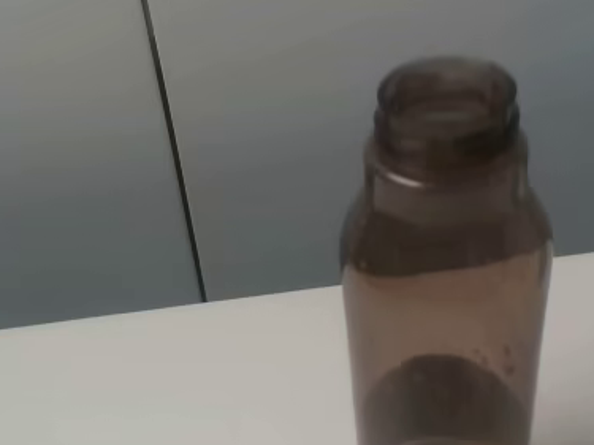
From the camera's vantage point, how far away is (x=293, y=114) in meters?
0.62

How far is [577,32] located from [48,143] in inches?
13.14

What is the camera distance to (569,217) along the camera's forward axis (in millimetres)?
692

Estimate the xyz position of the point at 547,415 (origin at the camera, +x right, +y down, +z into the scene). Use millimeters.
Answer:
(111, 87, 440)

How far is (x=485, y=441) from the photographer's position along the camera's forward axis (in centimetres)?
32.4

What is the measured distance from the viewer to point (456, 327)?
0.29m

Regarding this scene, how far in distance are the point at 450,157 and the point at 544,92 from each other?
385 mm

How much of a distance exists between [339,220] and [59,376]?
252mm

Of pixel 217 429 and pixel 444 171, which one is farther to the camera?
pixel 217 429

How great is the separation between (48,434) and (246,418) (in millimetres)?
96

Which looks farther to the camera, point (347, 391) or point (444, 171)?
point (347, 391)

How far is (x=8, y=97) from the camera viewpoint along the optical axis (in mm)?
586

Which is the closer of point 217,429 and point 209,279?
point 217,429

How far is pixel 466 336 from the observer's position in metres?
0.29

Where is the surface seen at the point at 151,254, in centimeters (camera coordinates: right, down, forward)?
(-10.2, 2.2, 66.9)

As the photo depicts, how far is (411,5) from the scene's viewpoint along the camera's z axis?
585 mm

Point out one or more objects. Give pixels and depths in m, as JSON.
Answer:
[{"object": "bottle", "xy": [445, 342], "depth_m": 0.297}]

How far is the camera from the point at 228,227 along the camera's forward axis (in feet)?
2.17
